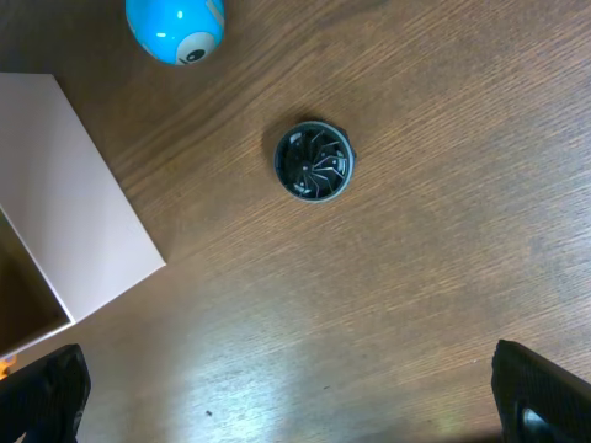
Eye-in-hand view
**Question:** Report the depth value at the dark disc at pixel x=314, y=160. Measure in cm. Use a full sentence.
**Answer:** The distance between the lens and the dark disc at pixel x=314, y=160 is 25 centimeters.

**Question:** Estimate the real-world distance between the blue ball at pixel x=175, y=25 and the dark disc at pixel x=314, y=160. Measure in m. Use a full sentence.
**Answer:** Between the blue ball at pixel x=175, y=25 and the dark disc at pixel x=314, y=160, the distance is 0.11 meters.

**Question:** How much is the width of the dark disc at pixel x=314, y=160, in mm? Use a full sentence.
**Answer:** The dark disc at pixel x=314, y=160 has a width of 52 millimeters.

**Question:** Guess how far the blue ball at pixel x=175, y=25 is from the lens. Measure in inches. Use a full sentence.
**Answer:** In camera coordinates, the blue ball at pixel x=175, y=25 has a depth of 9 inches.

